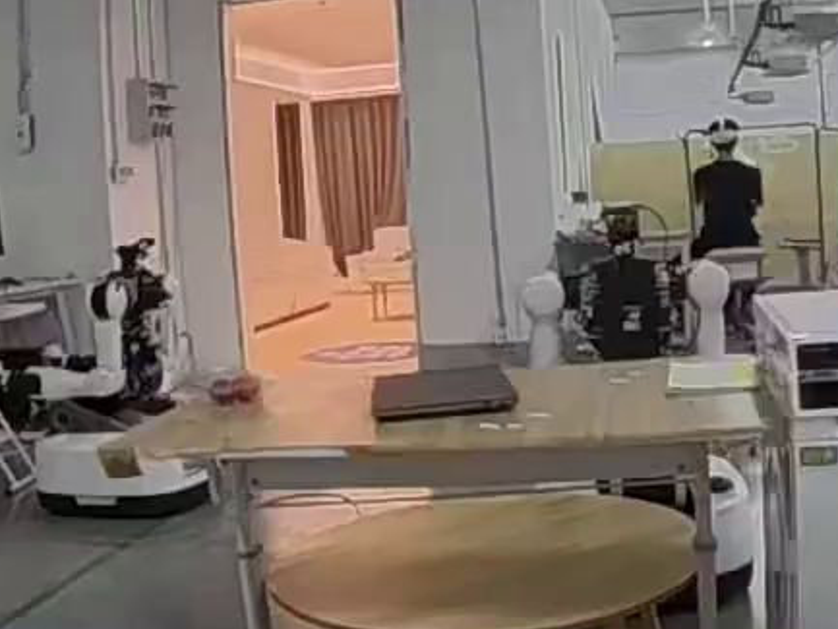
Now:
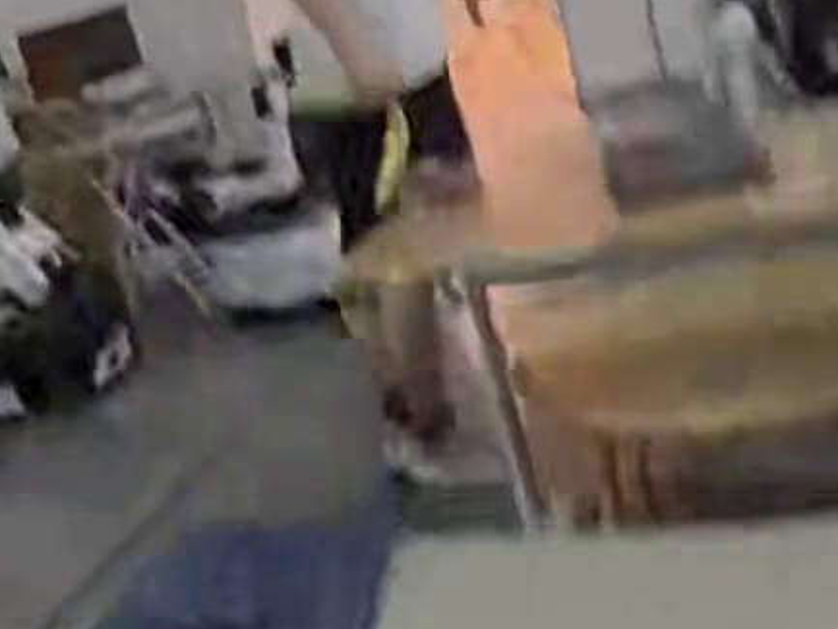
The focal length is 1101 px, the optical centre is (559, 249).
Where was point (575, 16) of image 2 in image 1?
[427, 274]
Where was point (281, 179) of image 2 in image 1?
[107, 378]
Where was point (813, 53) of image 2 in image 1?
[615, 319]
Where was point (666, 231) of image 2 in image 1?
[406, 446]
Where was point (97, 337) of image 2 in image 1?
out of view
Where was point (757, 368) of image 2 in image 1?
[492, 592]
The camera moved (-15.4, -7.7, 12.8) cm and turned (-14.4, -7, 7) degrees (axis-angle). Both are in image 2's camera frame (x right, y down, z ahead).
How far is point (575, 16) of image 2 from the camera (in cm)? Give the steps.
In image 1: (427, 274)
Lens distortion: small
Corrected for the turn = (427, 274) rotated by (14.4, 7, -7) degrees = (548, 2)
Parallax in x = 548 − 575 = -27 px
Pixels from centre = 548 − 559 = -11 px
Depth = (focal length × move right − pixels from centre × move ahead) ÷ parallax = (1101 × (-15.4) − (-11) × 12.8) ÷ (-27) = (-16955.4 − (-140.8)) ÷ (-27) = -16814.6 ÷ (-27) = 622.8 cm
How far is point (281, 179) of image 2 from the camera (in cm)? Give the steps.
In image 1: (107, 378)
Lens distortion: too large to triangulate
Estimated depth ≈ 362.7 cm
